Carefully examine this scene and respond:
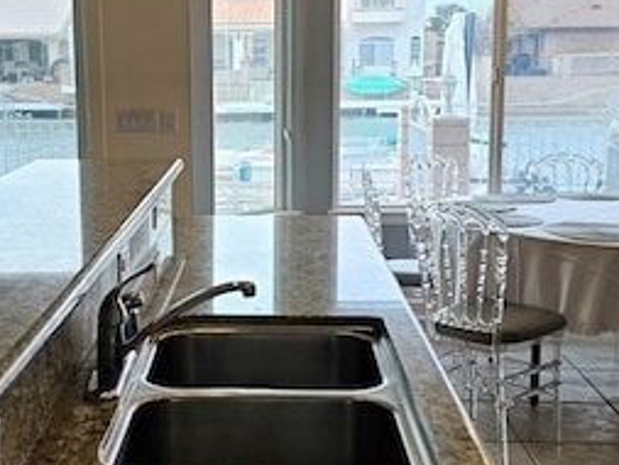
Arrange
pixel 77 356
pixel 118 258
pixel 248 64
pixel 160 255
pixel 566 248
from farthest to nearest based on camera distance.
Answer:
pixel 248 64 > pixel 566 248 > pixel 160 255 > pixel 118 258 > pixel 77 356

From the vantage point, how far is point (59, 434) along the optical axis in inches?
51.9

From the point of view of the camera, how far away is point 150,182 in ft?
7.93

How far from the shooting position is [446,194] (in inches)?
197

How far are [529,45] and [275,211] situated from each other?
69.6 inches

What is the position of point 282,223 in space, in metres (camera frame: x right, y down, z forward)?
(-0.10, -0.03, 3.15)

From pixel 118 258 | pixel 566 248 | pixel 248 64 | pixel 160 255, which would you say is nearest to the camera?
pixel 118 258

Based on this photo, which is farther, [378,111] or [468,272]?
[378,111]

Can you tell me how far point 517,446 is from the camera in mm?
3567

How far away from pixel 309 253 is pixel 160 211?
458mm

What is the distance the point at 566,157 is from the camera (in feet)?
17.1

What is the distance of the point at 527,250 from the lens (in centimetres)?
360

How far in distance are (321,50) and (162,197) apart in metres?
2.77

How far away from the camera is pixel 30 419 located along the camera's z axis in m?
1.24

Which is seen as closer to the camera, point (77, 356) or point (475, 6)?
point (77, 356)

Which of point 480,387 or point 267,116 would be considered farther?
point 267,116

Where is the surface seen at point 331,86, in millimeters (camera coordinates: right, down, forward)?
(119, -843, 5287)

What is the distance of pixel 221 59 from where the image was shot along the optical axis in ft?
16.0

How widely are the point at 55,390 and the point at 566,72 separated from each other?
184 inches

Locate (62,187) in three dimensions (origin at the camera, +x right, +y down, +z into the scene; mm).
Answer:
(-654, -119, 2354)

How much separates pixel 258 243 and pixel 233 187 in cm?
231

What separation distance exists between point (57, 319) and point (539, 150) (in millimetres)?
4694

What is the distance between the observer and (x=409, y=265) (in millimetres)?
4492
